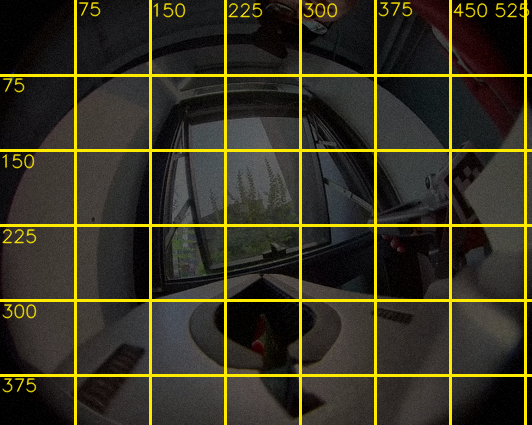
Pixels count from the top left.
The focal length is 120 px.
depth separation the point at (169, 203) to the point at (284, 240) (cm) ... 29
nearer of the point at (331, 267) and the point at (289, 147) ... point at (331, 267)
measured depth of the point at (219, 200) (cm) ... 58
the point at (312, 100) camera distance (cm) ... 54
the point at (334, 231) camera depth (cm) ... 71
